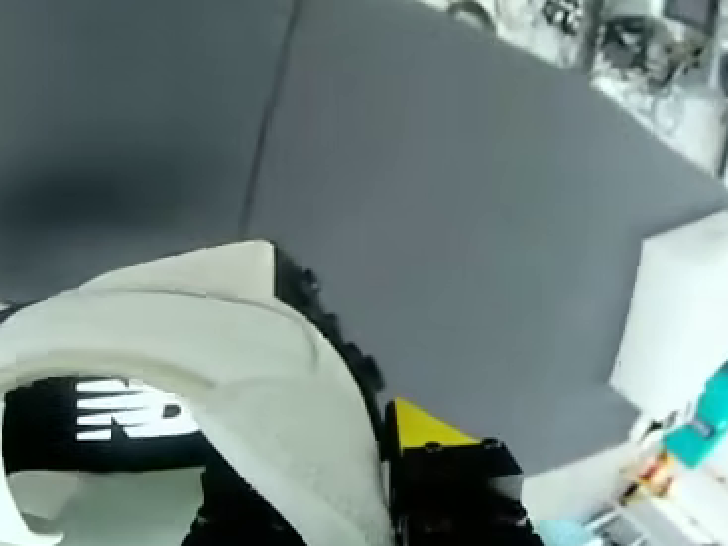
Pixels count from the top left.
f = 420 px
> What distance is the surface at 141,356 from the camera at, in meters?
~0.072 m
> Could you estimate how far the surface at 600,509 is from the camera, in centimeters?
~319.6 cm
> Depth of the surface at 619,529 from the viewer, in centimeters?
~307.4 cm
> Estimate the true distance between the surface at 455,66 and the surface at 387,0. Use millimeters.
~93 mm
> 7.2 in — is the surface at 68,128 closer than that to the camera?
no
